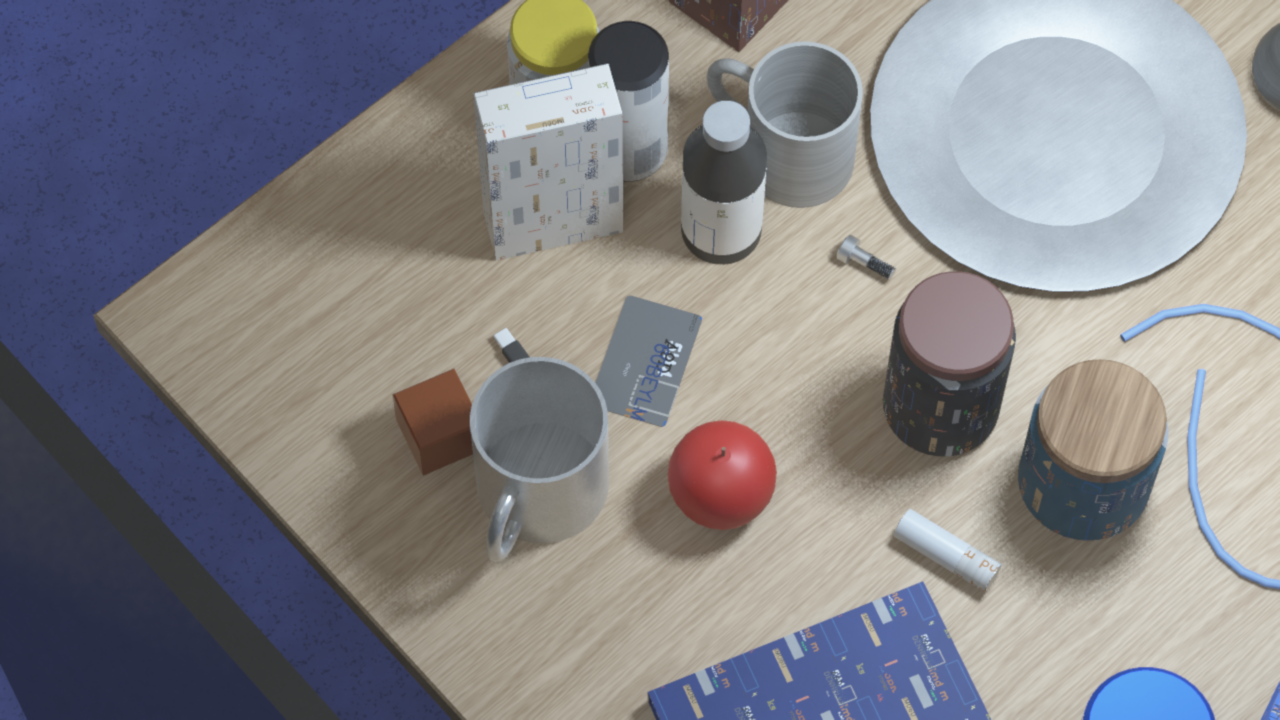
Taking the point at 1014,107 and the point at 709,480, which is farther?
the point at 1014,107

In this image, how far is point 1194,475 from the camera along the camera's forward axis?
7.529 feet

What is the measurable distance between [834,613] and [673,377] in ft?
0.647

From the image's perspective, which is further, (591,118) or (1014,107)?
(1014,107)

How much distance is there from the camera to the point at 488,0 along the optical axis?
3.219 meters

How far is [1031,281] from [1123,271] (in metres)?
0.063

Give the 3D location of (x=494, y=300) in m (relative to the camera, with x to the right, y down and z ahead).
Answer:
(-0.098, -0.040, 2.355)

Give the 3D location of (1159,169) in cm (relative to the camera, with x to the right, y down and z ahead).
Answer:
(35.6, -13.1, 239.3)

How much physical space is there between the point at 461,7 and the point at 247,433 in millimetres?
981

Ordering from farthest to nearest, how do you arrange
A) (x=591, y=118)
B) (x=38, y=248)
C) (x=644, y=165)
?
(x=38, y=248) → (x=644, y=165) → (x=591, y=118)

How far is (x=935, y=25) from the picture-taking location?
243.1cm

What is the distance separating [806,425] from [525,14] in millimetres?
332

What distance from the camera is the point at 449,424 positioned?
2268 mm

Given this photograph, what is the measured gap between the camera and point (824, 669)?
2.224 m

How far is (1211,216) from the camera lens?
236.7 cm

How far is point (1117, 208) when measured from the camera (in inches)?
93.72

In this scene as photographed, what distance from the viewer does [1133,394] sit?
2208 millimetres
